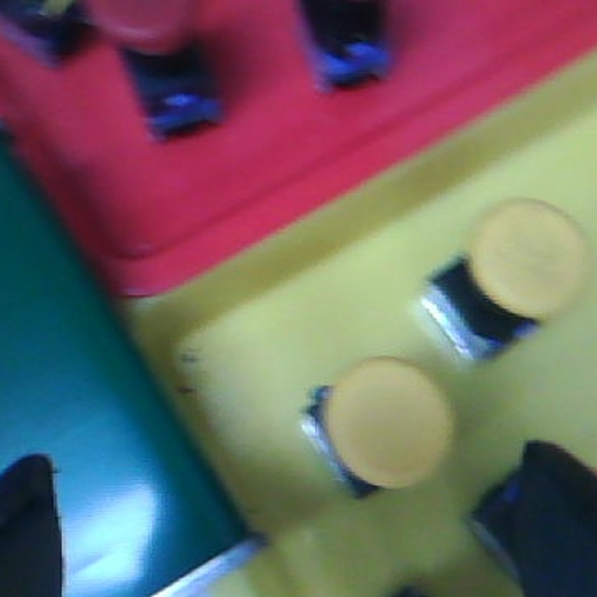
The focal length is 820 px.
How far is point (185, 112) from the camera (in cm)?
31.9
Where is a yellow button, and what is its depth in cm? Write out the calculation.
Position in the image: (386, 416)
Endpoints: (342, 377), (434, 469)
Span in pixels = √((434 - 342)² + (469 - 377)²) = 130 px
True span ≈ 3.8 cm
Distance from the camera = focal length · true span / span in pixels = 820 · 3.8 / 130 = 24.0 cm
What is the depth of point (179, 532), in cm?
23.9
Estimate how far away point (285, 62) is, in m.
0.35
